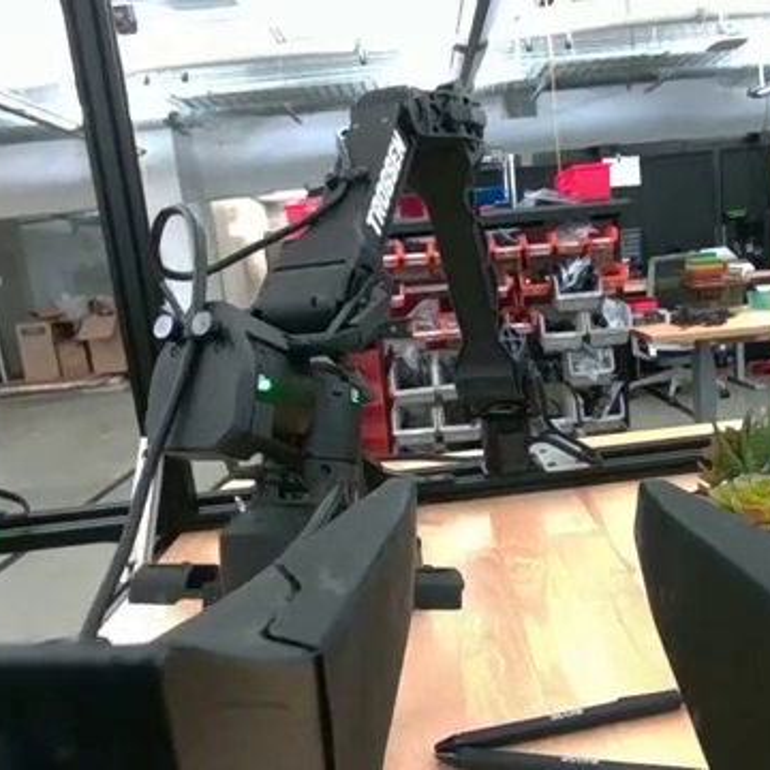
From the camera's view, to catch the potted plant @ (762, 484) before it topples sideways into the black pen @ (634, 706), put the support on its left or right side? left
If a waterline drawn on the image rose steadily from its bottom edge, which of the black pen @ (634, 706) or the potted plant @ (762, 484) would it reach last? the potted plant
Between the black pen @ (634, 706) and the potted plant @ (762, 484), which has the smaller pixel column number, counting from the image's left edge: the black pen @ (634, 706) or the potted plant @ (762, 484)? the black pen
